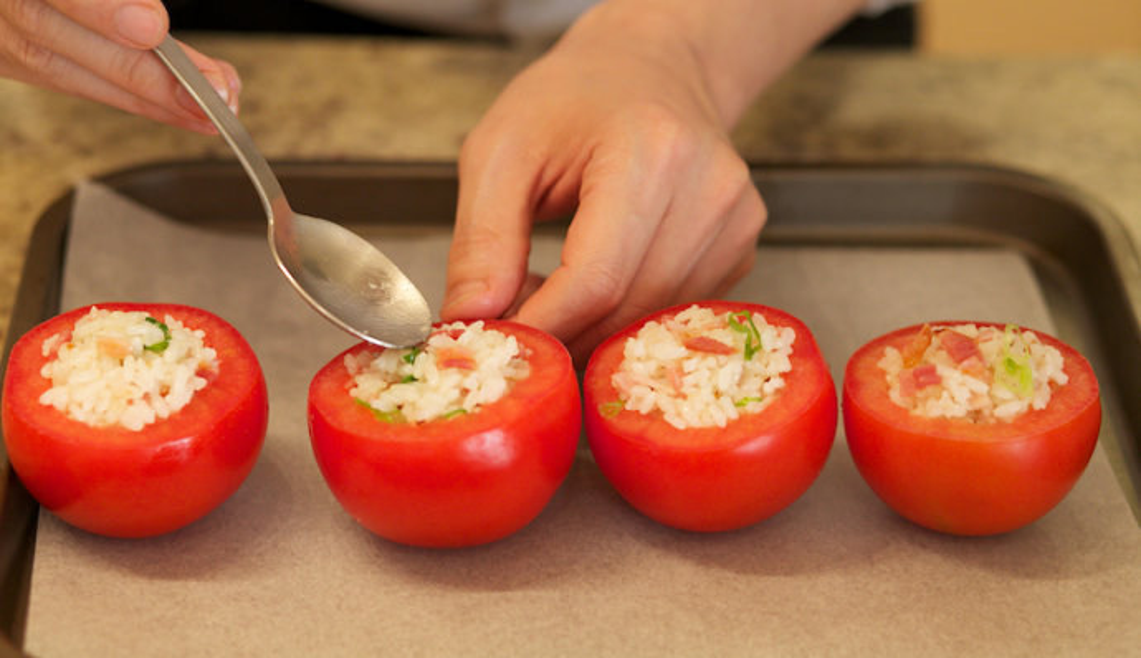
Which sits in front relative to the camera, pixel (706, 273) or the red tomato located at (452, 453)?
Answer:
red tomato located at (452, 453)
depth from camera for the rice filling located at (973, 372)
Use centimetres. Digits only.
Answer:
56.0
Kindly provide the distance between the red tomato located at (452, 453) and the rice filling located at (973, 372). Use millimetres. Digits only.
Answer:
152
